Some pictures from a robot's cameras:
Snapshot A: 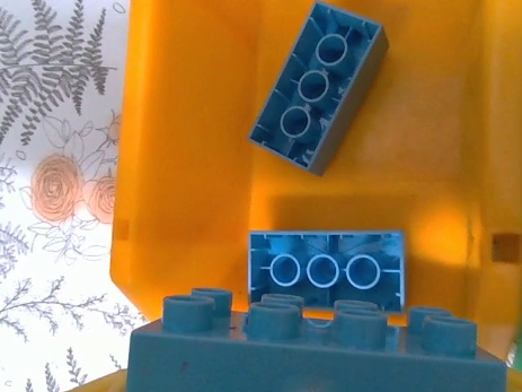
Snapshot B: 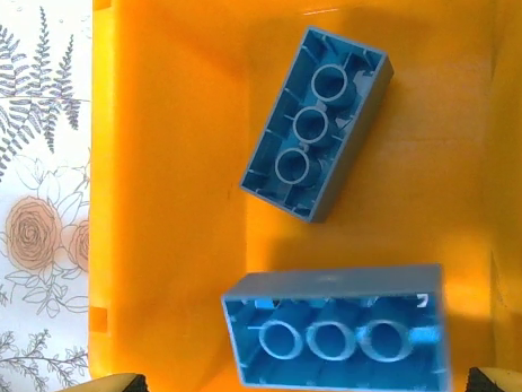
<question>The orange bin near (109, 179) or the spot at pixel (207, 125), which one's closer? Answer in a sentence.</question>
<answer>The orange bin near (109, 179) is closer to the camera.</answer>
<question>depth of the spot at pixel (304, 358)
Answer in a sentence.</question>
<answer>The camera is 147 mm from the spot at pixel (304, 358).</answer>
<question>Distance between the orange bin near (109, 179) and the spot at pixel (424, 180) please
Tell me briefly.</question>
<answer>~109 mm</answer>
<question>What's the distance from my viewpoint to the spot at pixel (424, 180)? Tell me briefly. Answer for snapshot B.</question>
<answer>About 161 mm from the camera.</answer>
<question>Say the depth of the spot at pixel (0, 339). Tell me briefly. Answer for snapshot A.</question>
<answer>Maybe 278 mm.</answer>
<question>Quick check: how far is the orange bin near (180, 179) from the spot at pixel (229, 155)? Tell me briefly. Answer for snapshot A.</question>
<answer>~35 mm</answer>
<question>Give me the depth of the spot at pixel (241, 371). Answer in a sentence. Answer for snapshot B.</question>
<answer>It's about 150 mm away.</answer>
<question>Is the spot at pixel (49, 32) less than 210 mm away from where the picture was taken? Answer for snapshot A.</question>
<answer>No</answer>
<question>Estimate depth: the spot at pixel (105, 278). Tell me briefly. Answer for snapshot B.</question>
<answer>Close to 125 mm.</answer>
